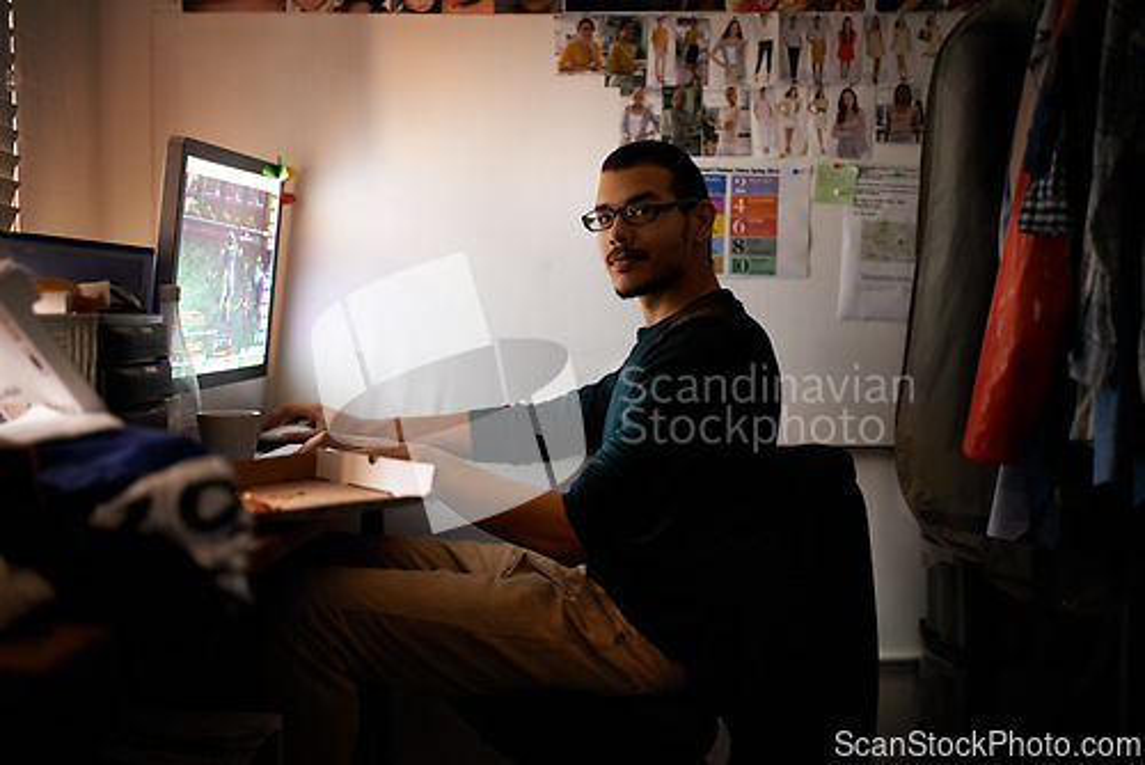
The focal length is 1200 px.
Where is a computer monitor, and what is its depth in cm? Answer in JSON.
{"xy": [220, 257], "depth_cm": 174.6}
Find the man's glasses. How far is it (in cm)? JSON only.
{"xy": [628, 214], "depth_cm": 164.6}
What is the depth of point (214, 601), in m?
0.995
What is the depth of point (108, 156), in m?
1.996
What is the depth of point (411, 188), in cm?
202.7
